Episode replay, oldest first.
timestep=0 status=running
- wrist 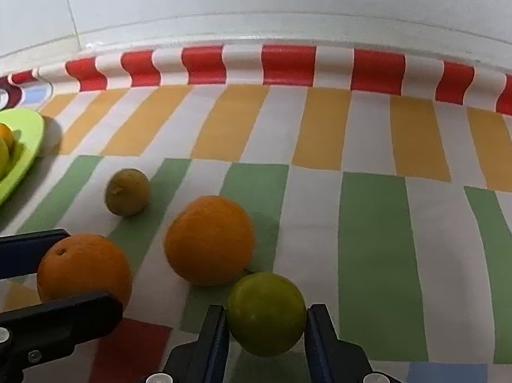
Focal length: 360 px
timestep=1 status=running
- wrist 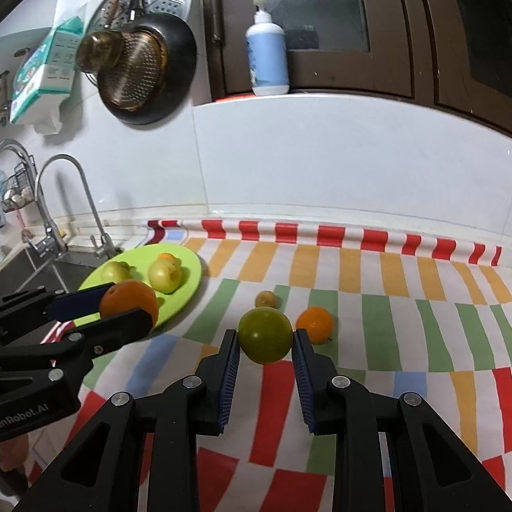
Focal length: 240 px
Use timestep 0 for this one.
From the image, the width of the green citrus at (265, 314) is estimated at 1.0 inches.
